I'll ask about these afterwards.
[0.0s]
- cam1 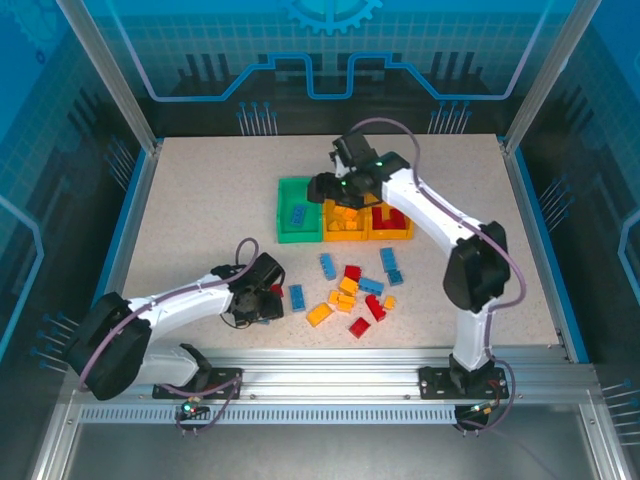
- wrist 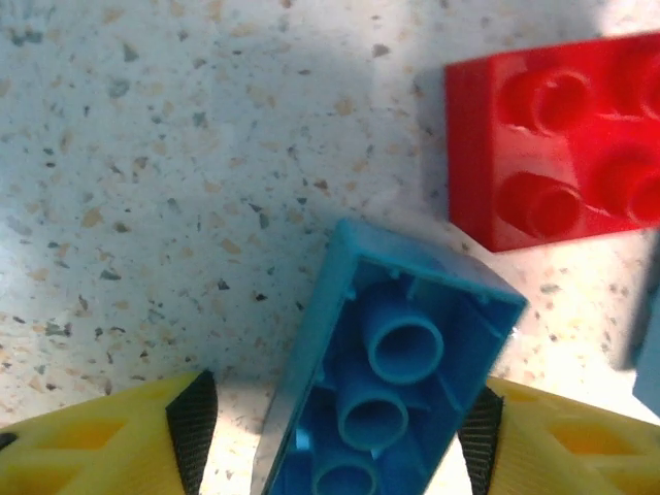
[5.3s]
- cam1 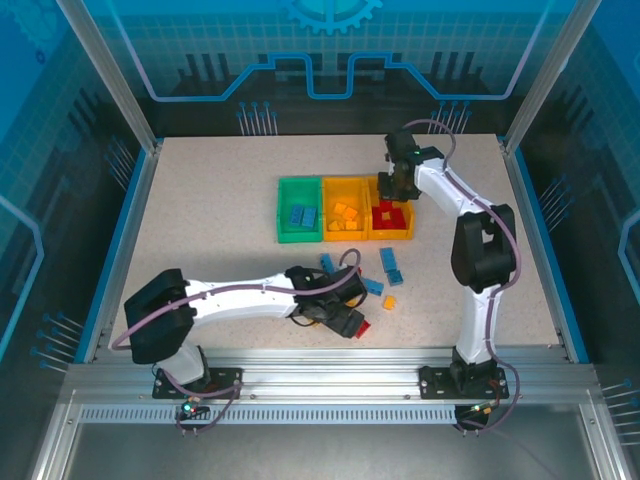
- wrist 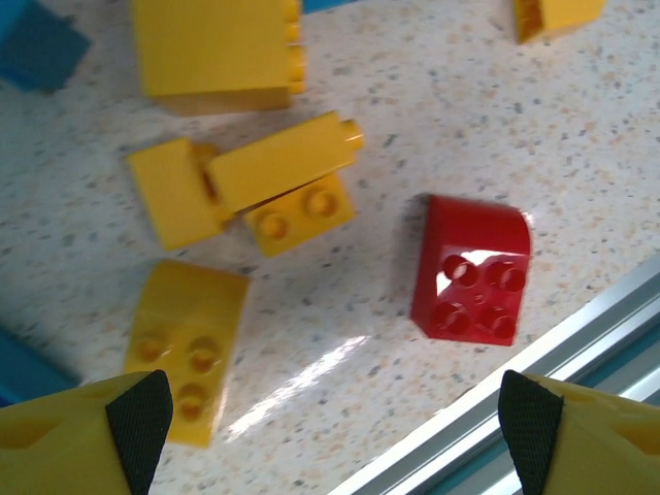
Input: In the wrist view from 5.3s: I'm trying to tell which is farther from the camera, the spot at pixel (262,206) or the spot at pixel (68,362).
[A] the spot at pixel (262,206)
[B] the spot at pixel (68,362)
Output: B
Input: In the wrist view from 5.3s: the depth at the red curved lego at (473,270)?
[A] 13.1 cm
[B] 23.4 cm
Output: A
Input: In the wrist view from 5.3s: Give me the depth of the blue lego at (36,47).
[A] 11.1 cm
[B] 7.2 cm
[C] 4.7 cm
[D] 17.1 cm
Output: A
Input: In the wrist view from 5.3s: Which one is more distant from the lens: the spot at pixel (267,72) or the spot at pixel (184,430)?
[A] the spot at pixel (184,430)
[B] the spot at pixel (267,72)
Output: A
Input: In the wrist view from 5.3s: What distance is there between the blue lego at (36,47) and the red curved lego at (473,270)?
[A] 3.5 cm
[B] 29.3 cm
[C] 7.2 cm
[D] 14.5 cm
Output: D
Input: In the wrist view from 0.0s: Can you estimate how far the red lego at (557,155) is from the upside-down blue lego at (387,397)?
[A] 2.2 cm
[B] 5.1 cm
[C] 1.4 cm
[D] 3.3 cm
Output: B
